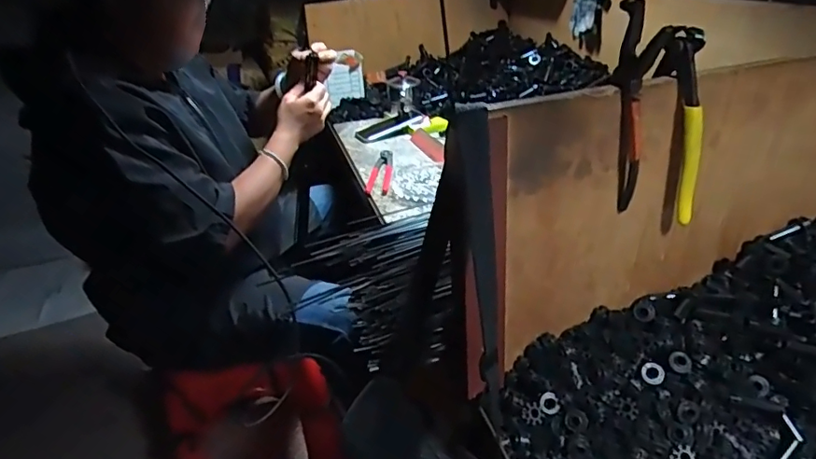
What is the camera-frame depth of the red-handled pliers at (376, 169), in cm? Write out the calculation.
Opposite edges: (390, 151), (382, 195)
Real size across the line of sight ≈ 8.9 cm
Size in the image = sqrt((390 - 382)^2 + (195 - 151)^2) = 45 px
Focal length ≈ 530 px
Distance = focal length * real size / size in the image = 530 * 8.9 / 45 = 104.8 cm
